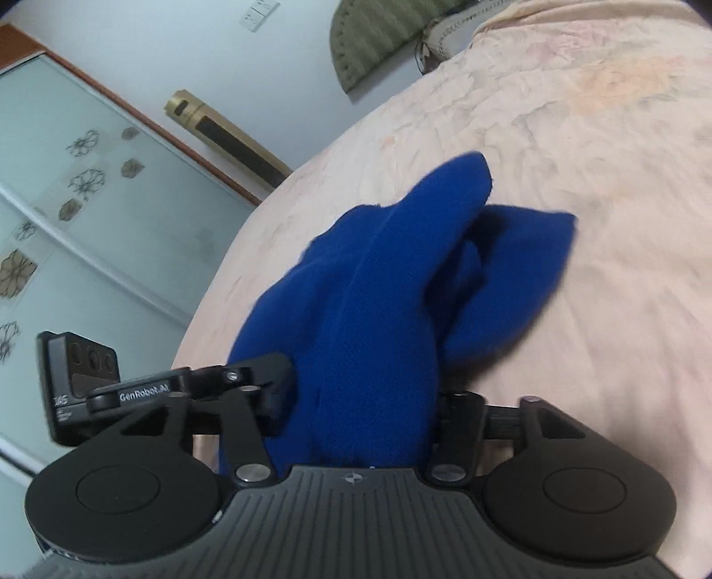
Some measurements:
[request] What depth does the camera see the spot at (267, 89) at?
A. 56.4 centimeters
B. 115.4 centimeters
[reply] B. 115.4 centimeters
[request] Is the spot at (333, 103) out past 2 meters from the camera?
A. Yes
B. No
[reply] B. No
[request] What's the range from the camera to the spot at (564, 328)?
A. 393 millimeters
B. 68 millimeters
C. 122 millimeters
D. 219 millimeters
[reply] C. 122 millimeters
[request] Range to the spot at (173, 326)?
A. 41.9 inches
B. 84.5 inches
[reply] A. 41.9 inches
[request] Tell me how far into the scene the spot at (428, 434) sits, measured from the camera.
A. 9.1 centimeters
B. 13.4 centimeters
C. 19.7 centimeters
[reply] A. 9.1 centimeters
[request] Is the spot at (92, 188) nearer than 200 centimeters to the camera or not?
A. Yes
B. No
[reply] A. Yes
